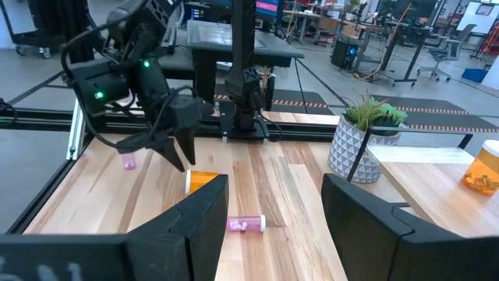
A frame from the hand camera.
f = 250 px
(1) If you slide a sheet of paper down over the printed photo from its top edge, which of the orange medicine bottle at (480,179) or the pink bottle at (239,223) gets hidden first?
Solution: The orange medicine bottle
(2) Which of the orange medicine bottle at (480,179) or the pink bottle at (239,223) has the larger y coordinate if y increases downward in the image?
Solution: The pink bottle
(3) Does nudging the pink bottle at (239,223) on its right side, as the camera sees it, move it closer or farther, relative to the orange medicine bottle at (480,179)?
Solution: Farther
(4) A gripper sweeps horizontally across the image from the right edge to the left edge. Which does it pass first, the orange medicine bottle at (480,179) or the pink bottle at (239,223)?
Solution: The orange medicine bottle
